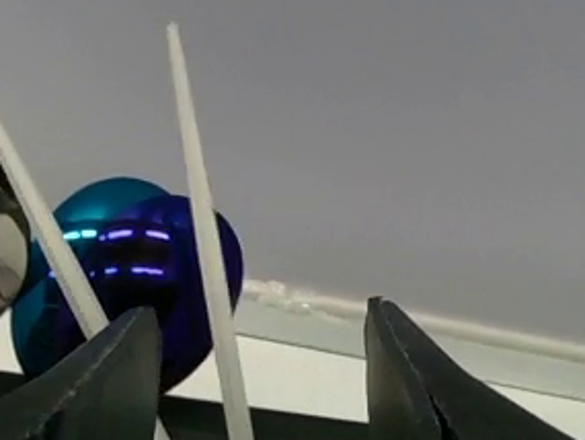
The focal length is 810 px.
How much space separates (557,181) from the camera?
0.330 meters

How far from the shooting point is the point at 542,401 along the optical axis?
1.201 feet

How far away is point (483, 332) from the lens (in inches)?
15.67

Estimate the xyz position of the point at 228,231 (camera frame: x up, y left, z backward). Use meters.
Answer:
(-0.003, 0.016, -0.201)

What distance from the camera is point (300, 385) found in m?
0.367

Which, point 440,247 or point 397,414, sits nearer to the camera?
point 397,414

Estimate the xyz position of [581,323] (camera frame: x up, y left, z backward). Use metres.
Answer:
(-0.049, -0.138, -0.387)

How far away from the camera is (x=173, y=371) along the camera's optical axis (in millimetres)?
197

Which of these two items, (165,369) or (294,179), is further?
(294,179)

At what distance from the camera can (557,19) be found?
0.909 ft

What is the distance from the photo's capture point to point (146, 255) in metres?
0.189

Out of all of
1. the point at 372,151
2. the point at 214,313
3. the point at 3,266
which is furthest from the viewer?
the point at 372,151

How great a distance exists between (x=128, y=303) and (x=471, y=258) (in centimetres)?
21.8

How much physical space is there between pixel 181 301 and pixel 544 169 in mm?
189

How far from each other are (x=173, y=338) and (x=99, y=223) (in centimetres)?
3.2

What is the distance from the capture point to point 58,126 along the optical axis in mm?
361

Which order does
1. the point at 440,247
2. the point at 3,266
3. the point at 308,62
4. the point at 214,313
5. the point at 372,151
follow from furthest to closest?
1. the point at 440,247
2. the point at 372,151
3. the point at 308,62
4. the point at 214,313
5. the point at 3,266

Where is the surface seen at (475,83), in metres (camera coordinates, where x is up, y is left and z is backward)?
(0.051, -0.068, -0.303)

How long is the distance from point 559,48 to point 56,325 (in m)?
0.197

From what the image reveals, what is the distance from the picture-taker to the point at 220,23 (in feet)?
1.004

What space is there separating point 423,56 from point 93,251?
16.1 cm

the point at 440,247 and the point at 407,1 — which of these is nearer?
the point at 407,1

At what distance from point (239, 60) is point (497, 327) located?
0.613 ft
